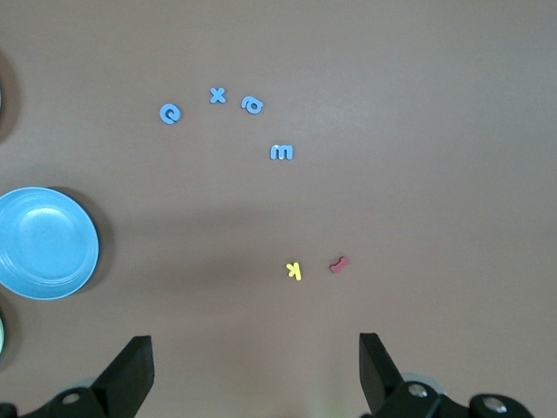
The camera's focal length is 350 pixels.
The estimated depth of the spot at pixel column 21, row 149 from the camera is 59 cm.
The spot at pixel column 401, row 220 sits 63 cm from the camera.
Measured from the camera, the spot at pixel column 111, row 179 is 61 cm away.
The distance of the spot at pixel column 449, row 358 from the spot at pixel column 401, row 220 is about 29 cm.
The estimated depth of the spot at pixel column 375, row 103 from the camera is 60 cm.
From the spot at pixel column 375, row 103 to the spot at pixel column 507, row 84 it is 23 cm.
